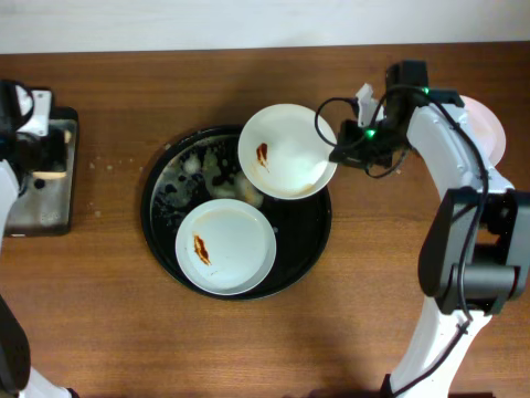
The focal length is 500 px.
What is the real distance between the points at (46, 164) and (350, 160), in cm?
49.1
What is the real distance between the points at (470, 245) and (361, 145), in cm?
33.7
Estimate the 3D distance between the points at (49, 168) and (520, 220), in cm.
62.9
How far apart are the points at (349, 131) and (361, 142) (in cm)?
2.8
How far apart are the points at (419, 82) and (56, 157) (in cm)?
55.9
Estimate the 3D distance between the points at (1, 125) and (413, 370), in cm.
61.4
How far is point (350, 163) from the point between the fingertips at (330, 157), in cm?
8.6
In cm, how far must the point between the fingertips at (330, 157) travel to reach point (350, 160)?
9.5
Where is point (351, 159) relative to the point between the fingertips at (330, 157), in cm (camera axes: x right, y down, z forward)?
1.1, 1.2, -9.9
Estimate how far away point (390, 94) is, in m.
0.781
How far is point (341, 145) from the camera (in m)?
0.833
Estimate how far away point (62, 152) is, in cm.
77.6
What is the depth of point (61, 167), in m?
0.780
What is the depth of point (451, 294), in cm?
54.0
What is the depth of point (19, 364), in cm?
48.5
